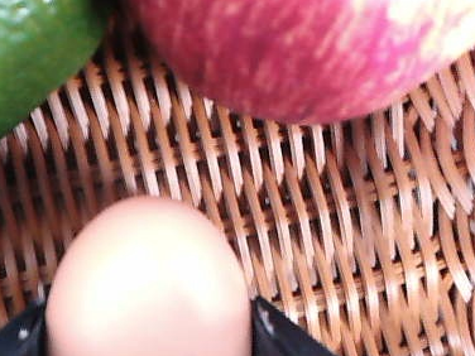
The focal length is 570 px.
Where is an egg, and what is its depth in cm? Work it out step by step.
Location: (147, 311)
Edge pixels: (47, 339), (250, 339)
Span in pixels = 250 - 47 = 203 px
True span: about 4.0 cm
Depth = focal length * true span / span in pixels = 570 * 4.0 / 203 = 11.2 cm
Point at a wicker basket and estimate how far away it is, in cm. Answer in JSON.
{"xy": [385, 226], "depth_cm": 14.2}
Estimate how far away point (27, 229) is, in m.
0.144
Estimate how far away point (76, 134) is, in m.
0.143
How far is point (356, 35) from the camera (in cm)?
7.8
